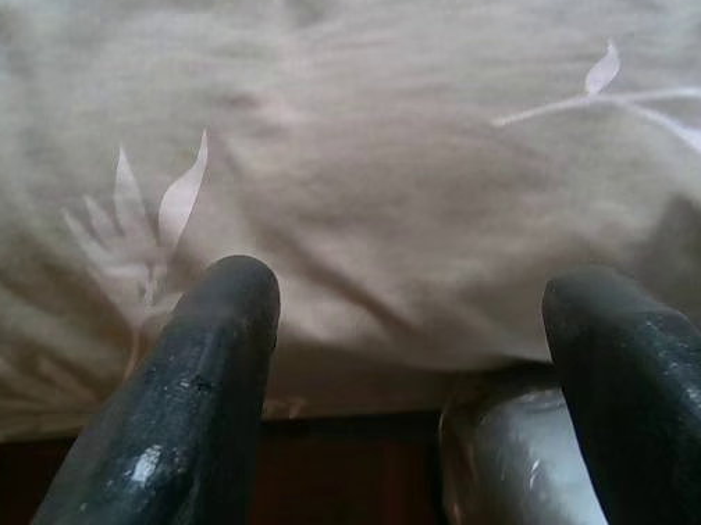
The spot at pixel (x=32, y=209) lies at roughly 186 mm from the camera.
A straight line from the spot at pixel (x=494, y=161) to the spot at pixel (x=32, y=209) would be 149 mm long.
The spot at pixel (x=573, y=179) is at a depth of 167 mm.
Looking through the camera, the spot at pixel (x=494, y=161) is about 171 mm away.
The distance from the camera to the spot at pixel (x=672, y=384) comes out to 63 mm.
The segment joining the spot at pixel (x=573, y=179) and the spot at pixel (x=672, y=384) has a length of 115 mm.
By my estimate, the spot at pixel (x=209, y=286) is 92 mm from the camera.
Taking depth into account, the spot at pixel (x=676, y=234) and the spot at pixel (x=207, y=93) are 153 mm apart.
